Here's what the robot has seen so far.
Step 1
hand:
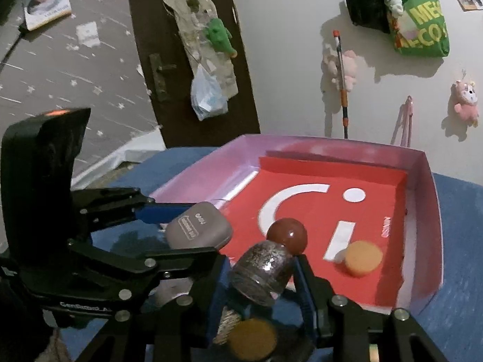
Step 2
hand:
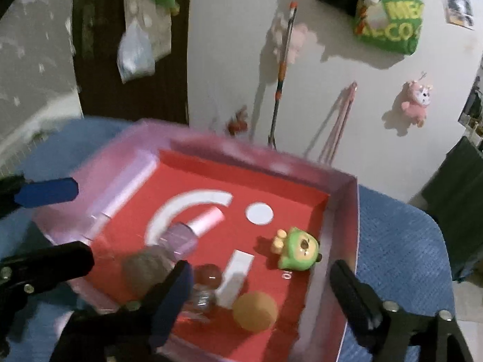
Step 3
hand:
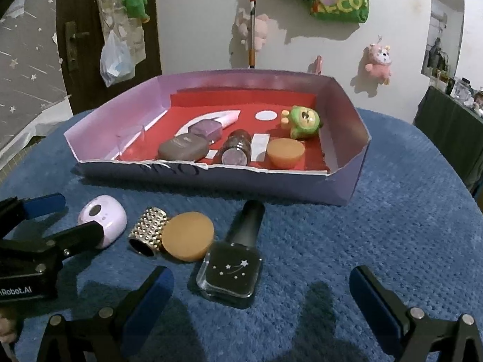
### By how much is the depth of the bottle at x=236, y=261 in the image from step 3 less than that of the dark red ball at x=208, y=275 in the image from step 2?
0.062 m

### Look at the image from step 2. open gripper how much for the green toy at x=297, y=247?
0.047 m

